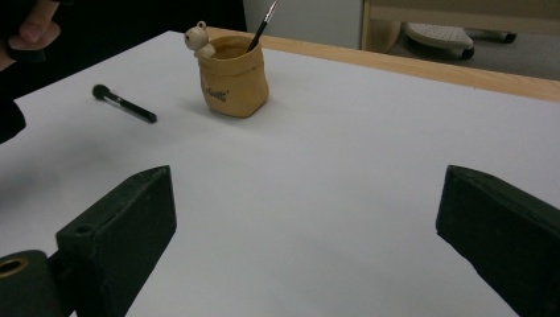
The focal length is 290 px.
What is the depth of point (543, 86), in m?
0.371
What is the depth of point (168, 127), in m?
0.360
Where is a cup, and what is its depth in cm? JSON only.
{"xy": [234, 83], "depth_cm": 32.5}
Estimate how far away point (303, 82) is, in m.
0.406
